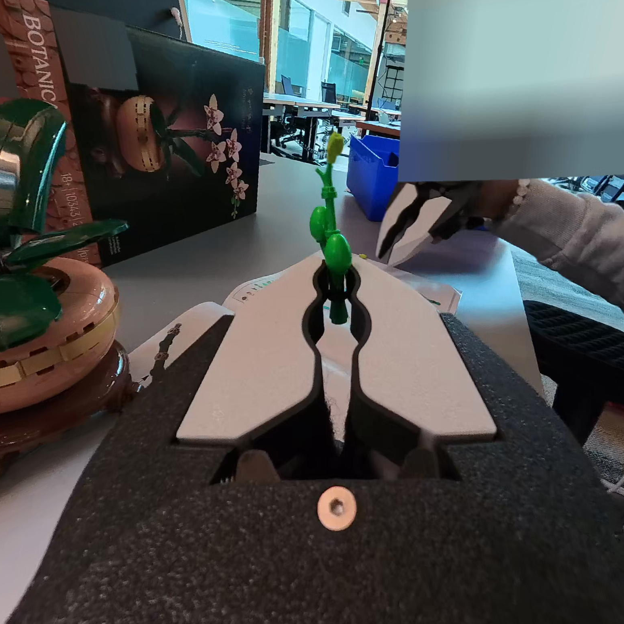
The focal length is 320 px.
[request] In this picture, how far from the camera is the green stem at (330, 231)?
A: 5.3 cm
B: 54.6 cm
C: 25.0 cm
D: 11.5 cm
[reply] D
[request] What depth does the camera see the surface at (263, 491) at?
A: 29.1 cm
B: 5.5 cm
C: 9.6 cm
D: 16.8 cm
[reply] B
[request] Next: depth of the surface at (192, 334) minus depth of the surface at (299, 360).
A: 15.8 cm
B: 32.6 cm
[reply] A
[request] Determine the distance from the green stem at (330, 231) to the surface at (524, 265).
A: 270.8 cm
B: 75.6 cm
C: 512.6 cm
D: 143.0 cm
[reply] A
